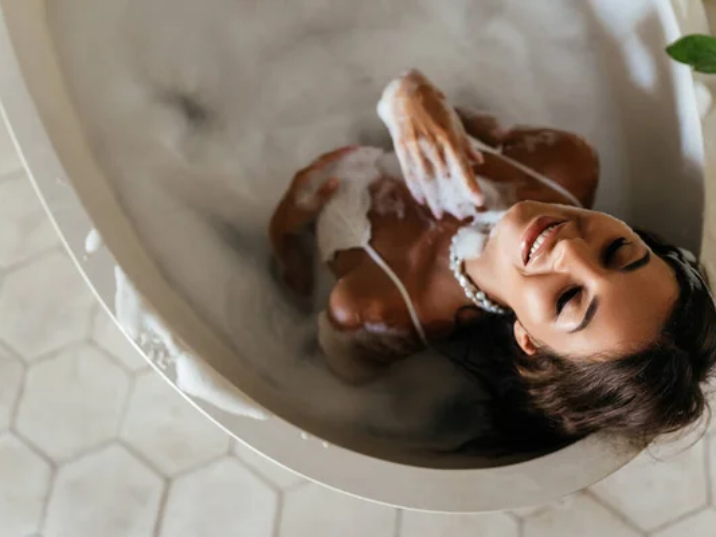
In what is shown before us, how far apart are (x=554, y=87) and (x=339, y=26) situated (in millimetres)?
392

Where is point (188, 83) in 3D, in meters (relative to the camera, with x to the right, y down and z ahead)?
(-0.28, -0.31, 1.19)

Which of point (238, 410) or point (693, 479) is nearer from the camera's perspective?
point (238, 410)

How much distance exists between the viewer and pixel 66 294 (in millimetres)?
1265

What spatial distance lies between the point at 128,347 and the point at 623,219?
0.85m

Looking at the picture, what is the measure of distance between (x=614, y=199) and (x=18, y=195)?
41.1 inches

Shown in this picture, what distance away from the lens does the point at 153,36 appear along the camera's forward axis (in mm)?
1153

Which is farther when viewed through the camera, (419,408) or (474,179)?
(419,408)

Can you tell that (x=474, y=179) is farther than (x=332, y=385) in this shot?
No

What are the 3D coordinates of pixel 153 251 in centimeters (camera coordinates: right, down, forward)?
(-28, -2, 98)

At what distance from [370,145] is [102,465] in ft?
2.28

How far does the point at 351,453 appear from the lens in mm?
791

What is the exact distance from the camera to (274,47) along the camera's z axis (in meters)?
1.26

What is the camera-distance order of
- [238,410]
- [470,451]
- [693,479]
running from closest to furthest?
[238,410] < [470,451] < [693,479]

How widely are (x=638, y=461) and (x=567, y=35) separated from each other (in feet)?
2.31

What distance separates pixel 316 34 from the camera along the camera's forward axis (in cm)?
127

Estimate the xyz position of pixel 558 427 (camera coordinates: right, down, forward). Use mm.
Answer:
(237, 188, 839)

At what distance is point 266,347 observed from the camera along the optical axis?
1037mm

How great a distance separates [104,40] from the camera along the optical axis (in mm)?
1086

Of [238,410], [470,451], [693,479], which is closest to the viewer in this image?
[238,410]

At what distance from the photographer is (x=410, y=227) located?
98 centimetres

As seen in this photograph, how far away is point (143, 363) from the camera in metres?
1.23

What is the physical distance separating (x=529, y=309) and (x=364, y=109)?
0.63 meters
